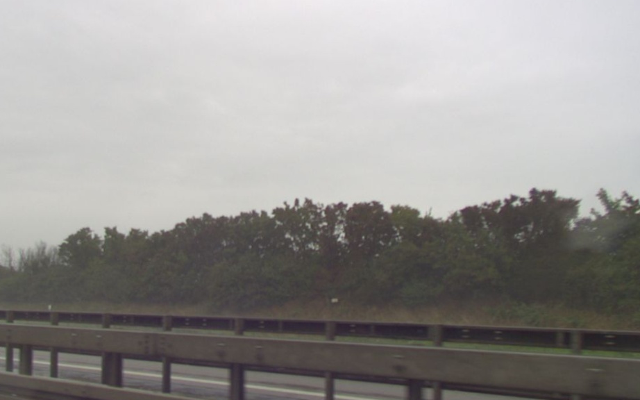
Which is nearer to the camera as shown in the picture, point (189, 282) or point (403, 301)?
point (403, 301)

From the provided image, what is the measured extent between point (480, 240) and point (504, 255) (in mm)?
1136

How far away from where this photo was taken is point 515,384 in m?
3.61

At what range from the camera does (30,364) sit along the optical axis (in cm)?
1430

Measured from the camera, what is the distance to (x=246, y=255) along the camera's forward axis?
37896mm

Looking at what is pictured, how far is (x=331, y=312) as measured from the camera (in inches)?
1295

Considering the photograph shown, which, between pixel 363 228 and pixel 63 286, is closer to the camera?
pixel 363 228

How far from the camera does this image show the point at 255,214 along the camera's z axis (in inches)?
1524

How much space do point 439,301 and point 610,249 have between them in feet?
22.3

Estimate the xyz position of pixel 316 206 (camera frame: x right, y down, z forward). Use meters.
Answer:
(-0.25, 0.34, 35.42)

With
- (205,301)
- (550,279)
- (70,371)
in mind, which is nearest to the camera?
(70,371)

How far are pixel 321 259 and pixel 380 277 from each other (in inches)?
191

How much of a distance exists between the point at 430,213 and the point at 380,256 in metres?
2.99

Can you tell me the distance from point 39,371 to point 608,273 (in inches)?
852

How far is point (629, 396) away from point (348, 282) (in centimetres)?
3020

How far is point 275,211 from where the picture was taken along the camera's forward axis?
35.6 meters

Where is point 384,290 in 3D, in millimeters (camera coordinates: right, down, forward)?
(2841, 3966, 31661)

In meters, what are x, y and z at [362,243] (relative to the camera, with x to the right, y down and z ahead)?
(1.99, 2.07, 34.10)

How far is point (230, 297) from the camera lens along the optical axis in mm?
34976

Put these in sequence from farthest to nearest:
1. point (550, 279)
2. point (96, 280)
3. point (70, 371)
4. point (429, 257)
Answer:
point (96, 280), point (429, 257), point (550, 279), point (70, 371)

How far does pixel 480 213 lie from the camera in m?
32.2

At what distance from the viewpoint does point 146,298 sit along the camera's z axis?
39103 mm

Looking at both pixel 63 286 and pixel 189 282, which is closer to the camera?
pixel 189 282
